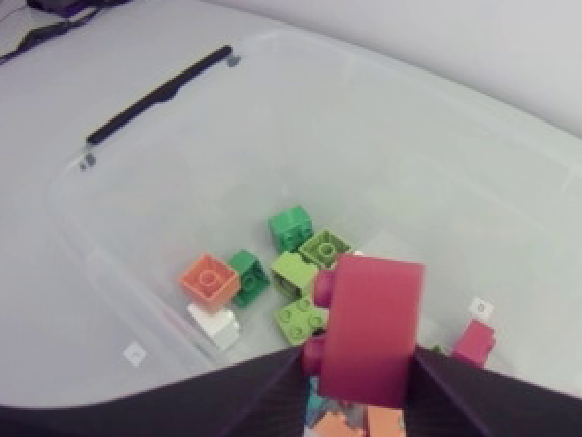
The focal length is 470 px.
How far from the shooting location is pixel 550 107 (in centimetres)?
47.0

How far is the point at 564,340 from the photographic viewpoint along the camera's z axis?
25.2 centimetres

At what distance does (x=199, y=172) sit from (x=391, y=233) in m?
0.140

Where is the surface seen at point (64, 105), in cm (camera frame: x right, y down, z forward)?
(-32.3, -15.8, 58.7)

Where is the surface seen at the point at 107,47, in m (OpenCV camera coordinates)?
(-0.303, -0.271, 0.673)

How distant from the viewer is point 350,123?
0.942 feet

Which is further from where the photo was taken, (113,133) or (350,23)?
(350,23)

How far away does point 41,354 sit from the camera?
0.359 meters

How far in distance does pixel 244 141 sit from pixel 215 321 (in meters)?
0.130

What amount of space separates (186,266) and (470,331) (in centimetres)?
21.1

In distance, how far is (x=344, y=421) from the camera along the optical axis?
27.3 centimetres

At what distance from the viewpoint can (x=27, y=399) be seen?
0.333 metres

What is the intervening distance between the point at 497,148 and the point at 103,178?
0.216m

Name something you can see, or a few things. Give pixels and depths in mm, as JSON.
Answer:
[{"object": "red brick", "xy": [370, 323], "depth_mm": 93}]

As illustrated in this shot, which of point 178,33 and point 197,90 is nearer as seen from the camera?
point 197,90

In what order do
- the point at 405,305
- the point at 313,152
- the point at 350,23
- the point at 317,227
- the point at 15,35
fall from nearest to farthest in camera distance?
the point at 405,305 → the point at 313,152 → the point at 317,227 → the point at 350,23 → the point at 15,35

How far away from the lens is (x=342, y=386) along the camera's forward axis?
0.092 metres

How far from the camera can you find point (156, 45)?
65.0cm
